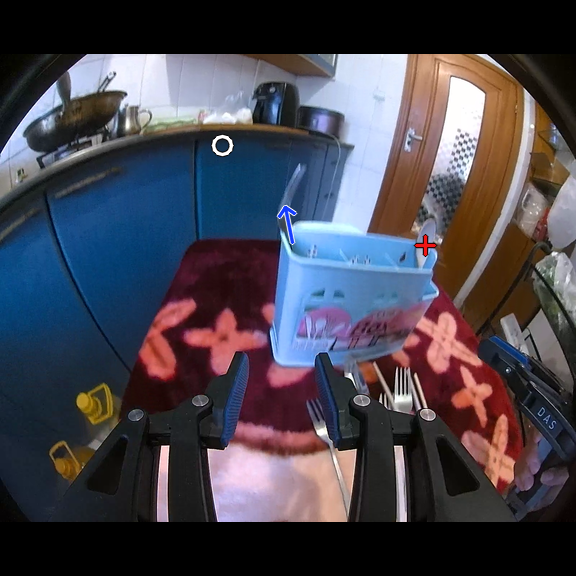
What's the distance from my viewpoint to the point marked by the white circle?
around 19.4 inches

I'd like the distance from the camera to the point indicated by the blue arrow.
around 7.0 inches

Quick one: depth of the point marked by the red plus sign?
around 8.9 inches

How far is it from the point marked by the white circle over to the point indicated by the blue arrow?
around 19.8 inches

